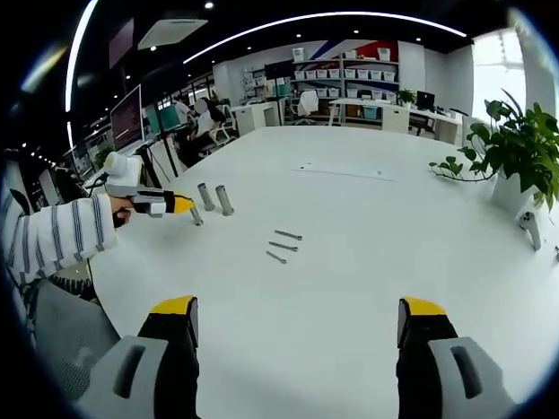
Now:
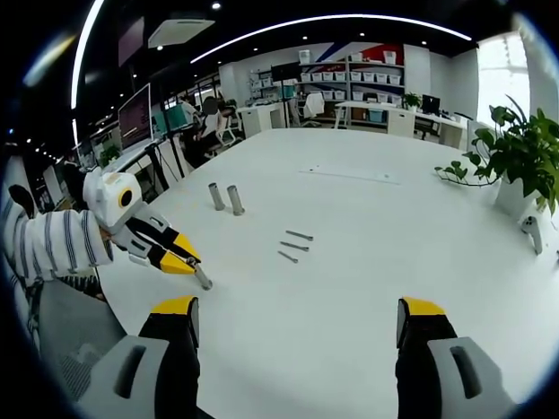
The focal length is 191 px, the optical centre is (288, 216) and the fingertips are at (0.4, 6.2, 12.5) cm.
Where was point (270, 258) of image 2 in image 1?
[260, 259]
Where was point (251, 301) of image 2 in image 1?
[242, 303]
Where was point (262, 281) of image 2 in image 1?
[251, 282]
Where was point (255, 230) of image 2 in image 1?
[244, 230]
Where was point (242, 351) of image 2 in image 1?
[235, 353]
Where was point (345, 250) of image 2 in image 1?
[335, 250]
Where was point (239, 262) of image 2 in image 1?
[228, 263]
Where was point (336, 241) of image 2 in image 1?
[326, 240]
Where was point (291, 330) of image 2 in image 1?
[281, 333]
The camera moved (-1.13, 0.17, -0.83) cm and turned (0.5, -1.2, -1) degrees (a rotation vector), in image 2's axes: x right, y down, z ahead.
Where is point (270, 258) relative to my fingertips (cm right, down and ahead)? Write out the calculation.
Match in image 1: (260, 259)
Lens distortion: small
Without the rotation = (260, 259) rotated by (-0.5, 1.2, 1) degrees = (263, 260)
Parallax in x = 263 - 270 = -7 px, too small to triangulate
Estimated depth ≈ 30.1 cm
Right of the camera = (x - centre x) * depth / focal length = (270 - 288) * 30.1 / 191 = -2.8 cm
Down from the camera = (y - centre y) * depth / focal length = (258 - 216) * 30.1 / 191 = 6.6 cm
Offset = (right, down, depth) - fingertips = (-2.8, 6.6, 30.1) - (0.4, 6.2, 12.5) = (-3.2, 0.4, 17.6) cm
Would closing now pinch that exact spot? no
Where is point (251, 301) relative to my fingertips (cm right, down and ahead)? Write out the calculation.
Match in image 1: (242, 303)
Lens distortion: small
Without the rotation = (242, 303) rotated by (-0.5, 1.2, 1) degrees = (245, 304)
Parallax in x = 245 - 251 = -6 px, too small to triangulate
Estimated depth ≈ 23.9 cm
Right of the camera ≈ -5.1 cm
Down from the camera ≈ 11.6 cm
Offset = (right, down, depth) - fingertips = (-5.1, 11.6, 23.9) - (0.4, 6.2, 12.5) = (-5.5, 5.4, 11.4) cm
Would closing now pinch that exact spot? no
